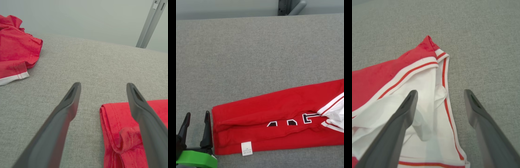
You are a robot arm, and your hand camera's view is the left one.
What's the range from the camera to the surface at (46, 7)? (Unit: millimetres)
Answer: ~607 mm.
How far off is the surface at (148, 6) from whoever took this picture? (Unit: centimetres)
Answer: ~53.0 cm.
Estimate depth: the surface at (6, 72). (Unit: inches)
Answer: ~8.1 in.
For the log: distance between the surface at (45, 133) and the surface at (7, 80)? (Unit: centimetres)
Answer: ~18.8 cm.
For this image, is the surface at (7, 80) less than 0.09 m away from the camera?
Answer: No.
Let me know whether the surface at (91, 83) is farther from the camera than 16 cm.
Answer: Yes.
